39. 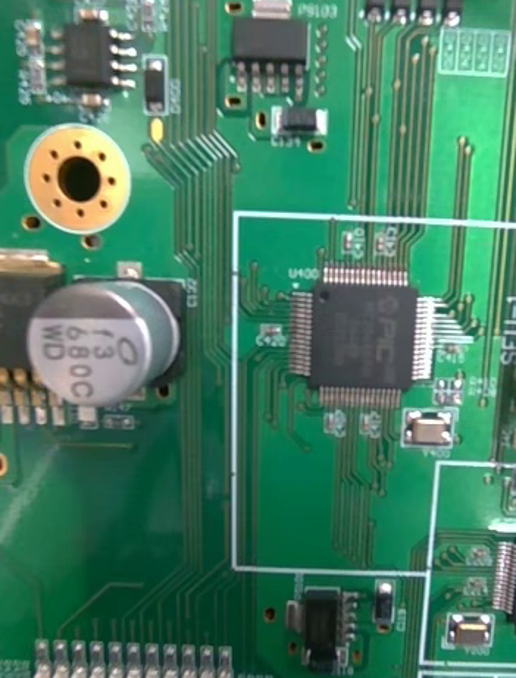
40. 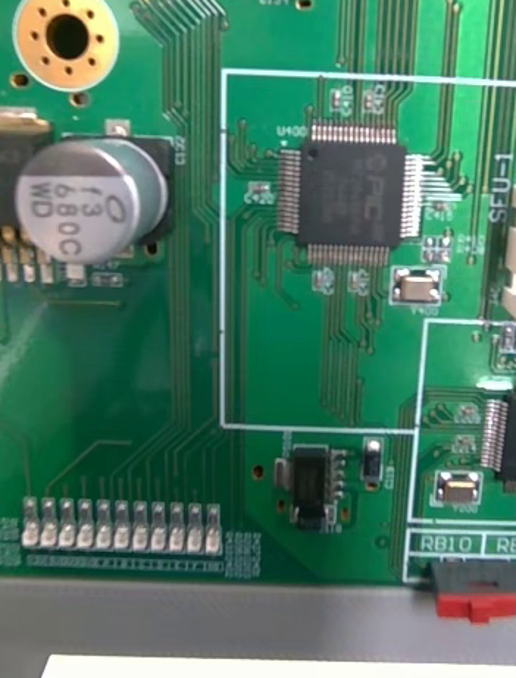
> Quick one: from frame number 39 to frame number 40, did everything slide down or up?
up
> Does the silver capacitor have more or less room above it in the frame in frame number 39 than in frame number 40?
more
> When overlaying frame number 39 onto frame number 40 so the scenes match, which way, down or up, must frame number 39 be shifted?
up
